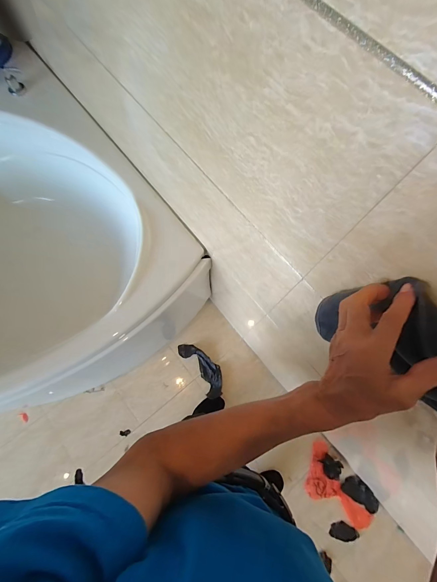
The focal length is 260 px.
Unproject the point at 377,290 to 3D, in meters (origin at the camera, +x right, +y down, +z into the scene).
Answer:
(0.171, -0.001, 0.286)

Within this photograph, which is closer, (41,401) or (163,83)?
(163,83)

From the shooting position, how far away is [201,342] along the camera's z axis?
1.29 metres

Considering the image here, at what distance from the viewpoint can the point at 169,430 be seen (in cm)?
29.2

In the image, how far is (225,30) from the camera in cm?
26.2

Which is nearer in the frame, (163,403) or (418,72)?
(418,72)

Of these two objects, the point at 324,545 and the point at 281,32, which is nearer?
the point at 281,32

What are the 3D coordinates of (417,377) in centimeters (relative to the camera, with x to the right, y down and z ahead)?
(18.6, 8.1, 24.8)

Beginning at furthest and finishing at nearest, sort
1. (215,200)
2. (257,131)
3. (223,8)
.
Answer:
(215,200) > (257,131) > (223,8)

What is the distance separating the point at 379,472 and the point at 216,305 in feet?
3.18

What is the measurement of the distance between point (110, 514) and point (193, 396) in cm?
103.2

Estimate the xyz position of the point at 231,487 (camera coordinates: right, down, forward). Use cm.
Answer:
(1.9, 27.2, 36.7)

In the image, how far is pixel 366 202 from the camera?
256 millimetres

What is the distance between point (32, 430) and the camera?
104.6 cm

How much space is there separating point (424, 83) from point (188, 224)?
66.4 centimetres

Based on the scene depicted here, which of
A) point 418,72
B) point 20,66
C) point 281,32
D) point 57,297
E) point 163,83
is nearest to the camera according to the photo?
point 418,72

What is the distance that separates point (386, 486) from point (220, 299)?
3.298 feet

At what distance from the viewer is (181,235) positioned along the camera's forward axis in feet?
2.76

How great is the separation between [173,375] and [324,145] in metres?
1.13

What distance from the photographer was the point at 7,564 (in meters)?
0.14

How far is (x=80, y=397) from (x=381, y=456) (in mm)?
1274

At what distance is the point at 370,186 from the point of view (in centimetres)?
24.2

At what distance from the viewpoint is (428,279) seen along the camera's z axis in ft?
0.83
